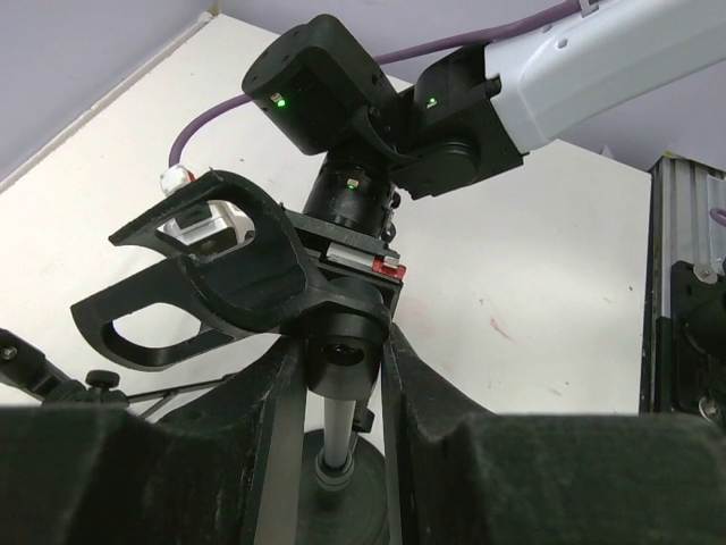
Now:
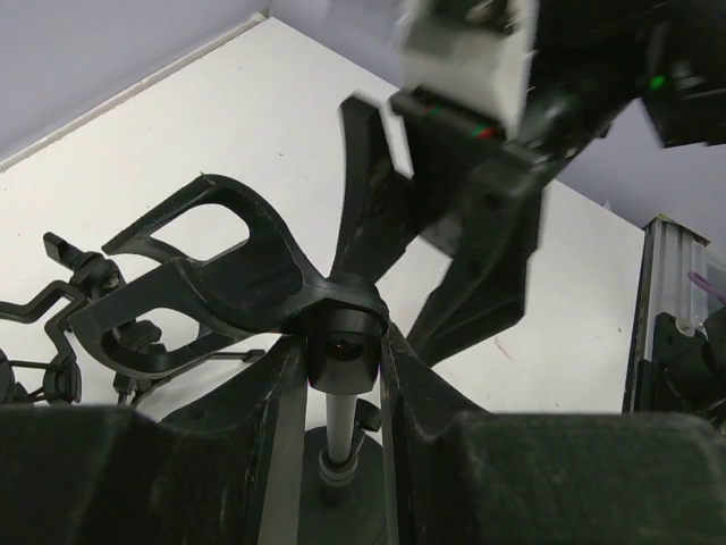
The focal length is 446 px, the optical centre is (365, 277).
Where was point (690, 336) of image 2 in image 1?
[712, 283]
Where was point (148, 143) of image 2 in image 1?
[103, 172]
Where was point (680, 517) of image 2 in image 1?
on the gripper
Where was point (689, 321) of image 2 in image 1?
[709, 267]
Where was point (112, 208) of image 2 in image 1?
[73, 247]
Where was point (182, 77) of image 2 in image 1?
[132, 96]
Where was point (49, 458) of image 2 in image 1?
on the gripper
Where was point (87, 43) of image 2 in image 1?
[20, 80]
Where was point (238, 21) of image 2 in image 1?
[186, 25]
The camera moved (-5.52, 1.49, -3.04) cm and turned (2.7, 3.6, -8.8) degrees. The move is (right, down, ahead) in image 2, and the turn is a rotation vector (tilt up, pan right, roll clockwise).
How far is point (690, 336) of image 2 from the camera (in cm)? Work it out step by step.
Match in image 1: (712, 283)
Lens distortion: small
Corrected for the turn = (712, 283) rotated by (-2.7, -3.6, 8.8) degrees = (664, 352)
Shift in x = 664 − 690 = -26 px
Pixels from centre = 664 − 365 = 299 px
Depth = (focal length × move right − pixels from centre × move ahead) ÷ shift = (446 × (-5.52) − 299 × (-3.04)) ÷ (-26) = (-2461.92 − (-908.96)) ÷ (-26) = -1552.96 ÷ (-26) = 59.7 cm
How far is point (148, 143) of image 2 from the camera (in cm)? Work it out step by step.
Match in image 1: (103, 172)
Lens distortion: small
Corrected for the turn = (103, 172) rotated by (-2.7, -3.6, 8.8) degrees = (86, 148)
Shift in x = 86 − 148 = -62 px
Pixels from centre = 86 − 365 = -279 px
Depth = (focal length × move right − pixels from centre × move ahead) ÷ shift = (446 × (-5.52) − (-279) × (-3.04)) ÷ (-62) = (-2461.92 − 848.16) ÷ (-62) = -3310.08 ÷ (-62) = 53.4 cm
